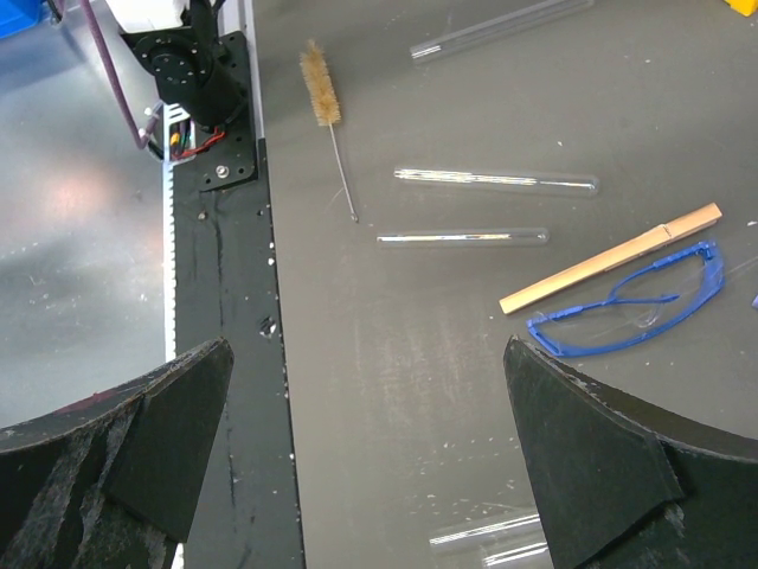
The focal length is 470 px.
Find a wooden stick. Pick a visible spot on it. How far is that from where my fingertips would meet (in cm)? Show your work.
Where the fingertips would meet: pixel (367, 351), depth ≈ 14.9 cm
Wooden stick: pixel (706, 216), depth ≈ 35.0 cm
Ahead = object depth - fingertip depth = 35.0 - 14.9 = 20.1 cm
Right of the fingertips ≈ 25.3 cm
Down from the fingertips ≈ -7.5 cm
Total distance = √(ahead² + right² + down²) = √(20.1² + 25.3² + (-7.5)²) = 33.2 cm
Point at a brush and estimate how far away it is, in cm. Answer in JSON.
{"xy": [314, 68], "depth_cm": 48.6}
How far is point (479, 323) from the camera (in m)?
0.394
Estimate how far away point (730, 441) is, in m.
0.074
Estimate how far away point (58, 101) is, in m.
0.610
